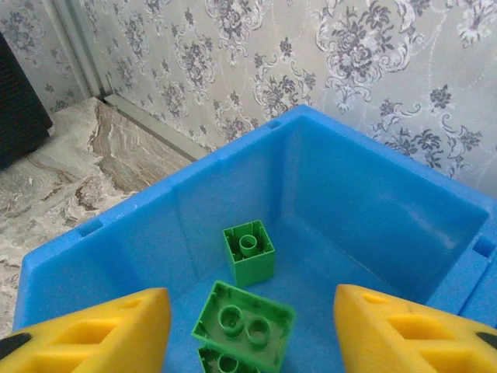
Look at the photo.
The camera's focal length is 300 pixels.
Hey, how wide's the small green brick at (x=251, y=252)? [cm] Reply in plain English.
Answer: Probably around 3.5 cm.
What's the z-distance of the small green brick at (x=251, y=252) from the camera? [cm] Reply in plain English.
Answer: Approximately 22.9 cm.
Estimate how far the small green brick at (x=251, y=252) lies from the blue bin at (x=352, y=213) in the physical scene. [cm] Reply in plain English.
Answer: The distance is about 8.5 cm.
